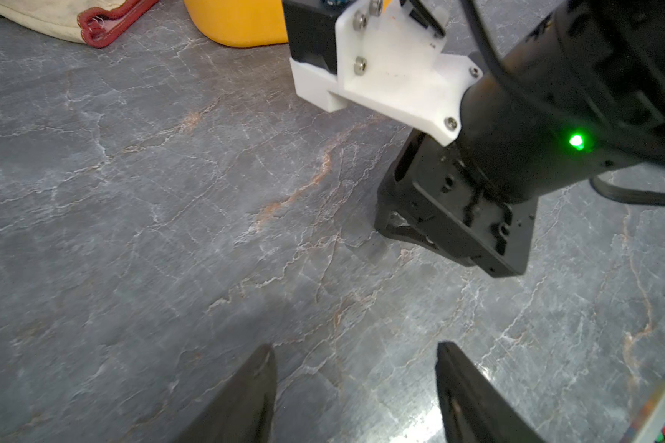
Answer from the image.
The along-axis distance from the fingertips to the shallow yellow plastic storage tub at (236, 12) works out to 20.3 centimeters.
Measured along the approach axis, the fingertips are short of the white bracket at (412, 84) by 6.1 centimeters.
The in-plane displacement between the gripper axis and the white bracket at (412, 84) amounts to 2.6 centimeters right and 8.3 centimeters up.
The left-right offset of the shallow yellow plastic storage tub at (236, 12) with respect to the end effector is 9.9 centimeters left.
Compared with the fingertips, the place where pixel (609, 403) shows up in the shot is lower.
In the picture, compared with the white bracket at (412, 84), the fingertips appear lower.
